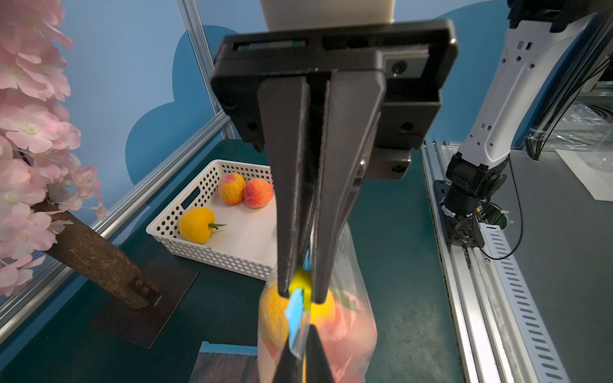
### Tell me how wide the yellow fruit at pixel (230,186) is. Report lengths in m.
0.063m

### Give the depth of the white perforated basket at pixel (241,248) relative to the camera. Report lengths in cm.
46.4cm

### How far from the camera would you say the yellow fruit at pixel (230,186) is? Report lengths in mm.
526mm

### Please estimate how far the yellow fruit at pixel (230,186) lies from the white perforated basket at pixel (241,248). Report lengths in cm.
15.0cm

